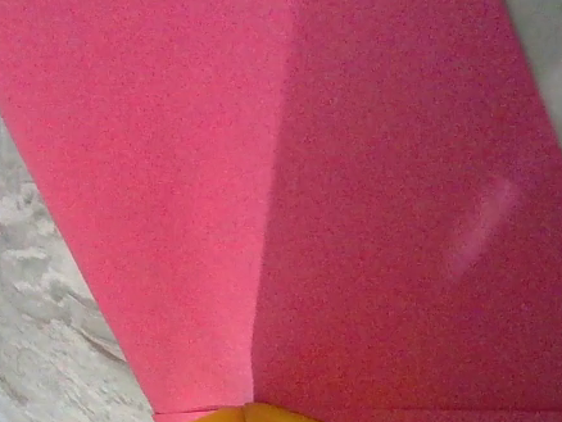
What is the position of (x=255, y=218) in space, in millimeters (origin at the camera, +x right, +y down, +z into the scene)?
(-4, 1, 74)

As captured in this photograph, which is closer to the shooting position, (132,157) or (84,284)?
(132,157)

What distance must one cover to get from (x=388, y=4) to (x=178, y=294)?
6.1 centimetres

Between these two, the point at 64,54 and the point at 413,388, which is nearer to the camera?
the point at 413,388

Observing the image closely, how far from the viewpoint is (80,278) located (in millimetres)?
120

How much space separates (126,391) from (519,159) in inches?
4.26

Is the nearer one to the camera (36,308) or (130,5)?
(130,5)

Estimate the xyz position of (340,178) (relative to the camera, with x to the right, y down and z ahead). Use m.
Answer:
(0.007, -0.004, 0.063)

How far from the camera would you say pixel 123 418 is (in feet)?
0.422

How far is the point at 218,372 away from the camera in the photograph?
0.092 metres

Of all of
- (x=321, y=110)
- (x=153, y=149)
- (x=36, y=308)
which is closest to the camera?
(x=321, y=110)

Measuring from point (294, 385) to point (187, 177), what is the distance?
0.038m

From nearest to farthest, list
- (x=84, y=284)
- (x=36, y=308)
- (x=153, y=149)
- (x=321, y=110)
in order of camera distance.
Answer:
(x=321, y=110) → (x=153, y=149) → (x=84, y=284) → (x=36, y=308)

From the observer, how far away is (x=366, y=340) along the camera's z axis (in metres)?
0.068

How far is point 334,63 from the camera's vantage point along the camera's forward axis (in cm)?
5.9

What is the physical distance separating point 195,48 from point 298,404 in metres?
0.057

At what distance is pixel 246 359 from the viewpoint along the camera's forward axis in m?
0.086

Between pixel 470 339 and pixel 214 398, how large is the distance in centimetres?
5.5

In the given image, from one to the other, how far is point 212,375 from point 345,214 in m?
0.048

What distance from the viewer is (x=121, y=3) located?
0.078 metres

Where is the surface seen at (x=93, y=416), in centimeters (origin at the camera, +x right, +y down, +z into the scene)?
(-5.6, 6.1, 14.2)

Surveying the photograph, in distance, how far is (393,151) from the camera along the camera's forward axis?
0.190ft

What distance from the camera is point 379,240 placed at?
0.062 meters
